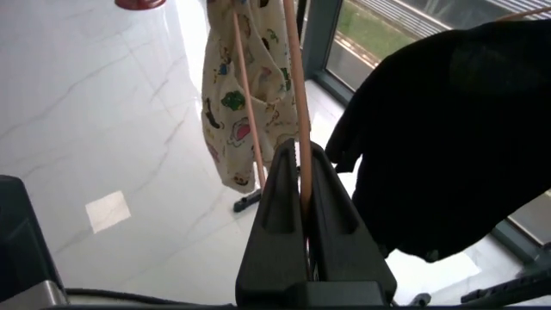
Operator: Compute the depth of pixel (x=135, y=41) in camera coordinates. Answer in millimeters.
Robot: ~1945 mm.
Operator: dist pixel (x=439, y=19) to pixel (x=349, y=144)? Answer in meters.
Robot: ~0.869 m.
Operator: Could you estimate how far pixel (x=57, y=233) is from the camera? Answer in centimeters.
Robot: ~106.8 cm.
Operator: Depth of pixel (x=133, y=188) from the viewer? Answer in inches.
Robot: ~49.0 in.
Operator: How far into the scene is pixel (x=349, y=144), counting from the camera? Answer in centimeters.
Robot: ~59.1 cm.
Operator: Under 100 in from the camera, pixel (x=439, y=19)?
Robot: Yes.
